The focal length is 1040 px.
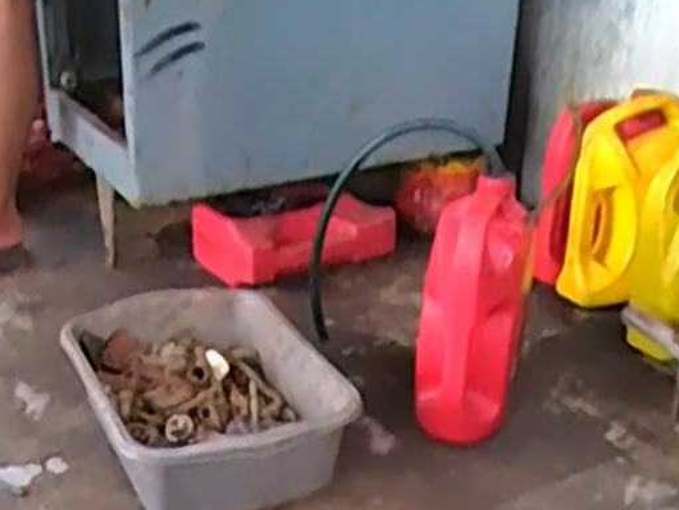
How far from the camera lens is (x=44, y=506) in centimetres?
105.5

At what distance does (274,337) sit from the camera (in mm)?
1163

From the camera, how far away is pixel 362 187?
146.1cm

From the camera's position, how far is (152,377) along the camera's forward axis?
3.668 feet

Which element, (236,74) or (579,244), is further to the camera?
(579,244)

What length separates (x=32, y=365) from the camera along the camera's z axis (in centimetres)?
125.3

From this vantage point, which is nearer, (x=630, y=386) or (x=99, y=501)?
(x=99, y=501)

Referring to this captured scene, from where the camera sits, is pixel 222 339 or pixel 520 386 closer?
pixel 222 339

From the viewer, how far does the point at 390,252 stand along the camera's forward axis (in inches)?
58.54

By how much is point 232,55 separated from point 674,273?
0.582 metres

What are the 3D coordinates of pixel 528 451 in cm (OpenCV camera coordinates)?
(21.2, 22.1, 117.9)

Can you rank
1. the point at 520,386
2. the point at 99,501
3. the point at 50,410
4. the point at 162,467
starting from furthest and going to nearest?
the point at 520,386, the point at 50,410, the point at 99,501, the point at 162,467

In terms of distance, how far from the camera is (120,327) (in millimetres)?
1173

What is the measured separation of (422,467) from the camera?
1148 millimetres

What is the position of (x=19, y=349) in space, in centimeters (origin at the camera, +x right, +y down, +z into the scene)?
(-40.1, 11.8, 128.5)

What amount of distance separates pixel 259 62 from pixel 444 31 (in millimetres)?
262

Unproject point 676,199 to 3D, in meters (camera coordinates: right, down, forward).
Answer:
(0.397, -0.065, 1.252)

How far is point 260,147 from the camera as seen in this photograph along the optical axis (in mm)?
1307

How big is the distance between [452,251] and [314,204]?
0.374m

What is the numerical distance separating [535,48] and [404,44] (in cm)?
27.2

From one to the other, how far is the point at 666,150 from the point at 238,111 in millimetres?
536

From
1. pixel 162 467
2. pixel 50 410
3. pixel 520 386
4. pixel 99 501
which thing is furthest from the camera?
pixel 520 386
